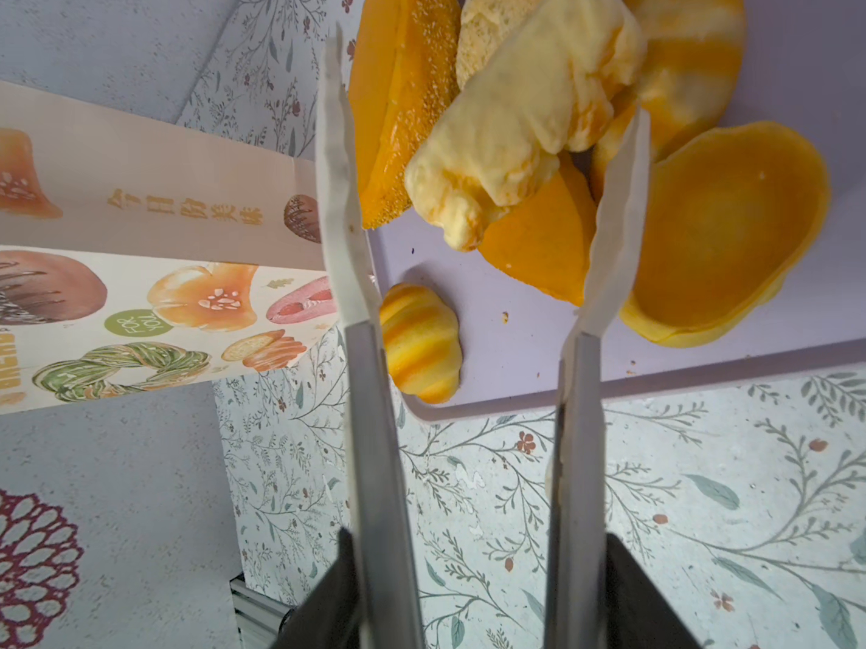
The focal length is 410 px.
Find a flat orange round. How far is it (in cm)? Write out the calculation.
Pixel: (729, 222)
Edge pixels: (705, 344), (756, 123)
Size in pixels = √((756 − 705)² + (344 − 123)²) = 227 px
Actual size ≈ 8.3 cm
Depth = focal length × actual size / size in pixels = 410 × 8.3 / 227 = 15.0 cm
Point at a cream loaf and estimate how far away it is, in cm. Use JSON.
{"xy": [526, 113], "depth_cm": 15.2}
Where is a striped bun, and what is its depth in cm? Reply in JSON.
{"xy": [691, 45], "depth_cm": 17.0}
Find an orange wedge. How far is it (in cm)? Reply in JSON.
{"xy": [539, 247], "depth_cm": 19.8}
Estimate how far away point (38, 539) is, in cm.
53.5
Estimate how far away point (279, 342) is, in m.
0.41
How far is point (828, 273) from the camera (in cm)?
17.5
